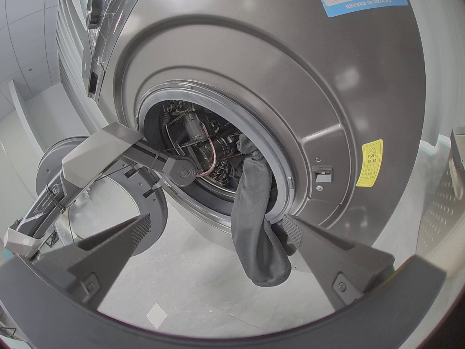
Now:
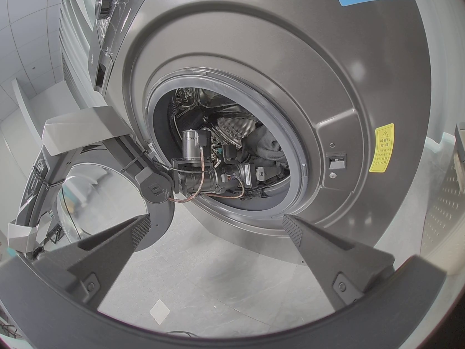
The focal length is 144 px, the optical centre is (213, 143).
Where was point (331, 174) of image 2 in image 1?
[318, 187]
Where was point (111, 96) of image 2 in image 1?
[106, 102]
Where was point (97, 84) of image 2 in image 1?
[91, 91]
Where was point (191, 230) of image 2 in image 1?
[185, 235]
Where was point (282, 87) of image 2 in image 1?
[266, 102]
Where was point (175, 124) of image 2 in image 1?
[167, 131]
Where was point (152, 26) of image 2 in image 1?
[140, 38]
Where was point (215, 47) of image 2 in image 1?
[200, 60]
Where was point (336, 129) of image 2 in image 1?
[322, 144]
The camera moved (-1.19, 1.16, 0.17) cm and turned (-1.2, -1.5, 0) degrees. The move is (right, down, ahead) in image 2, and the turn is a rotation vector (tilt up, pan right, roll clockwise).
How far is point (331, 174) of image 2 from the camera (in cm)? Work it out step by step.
Same point in image 1: (318, 187)
Lens distortion: too large to triangulate
Estimated depth ≈ 13.6 cm
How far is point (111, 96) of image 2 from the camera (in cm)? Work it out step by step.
Same point in image 1: (106, 102)
Lens distortion: too large to triangulate
Estimated depth ≈ 32.2 cm
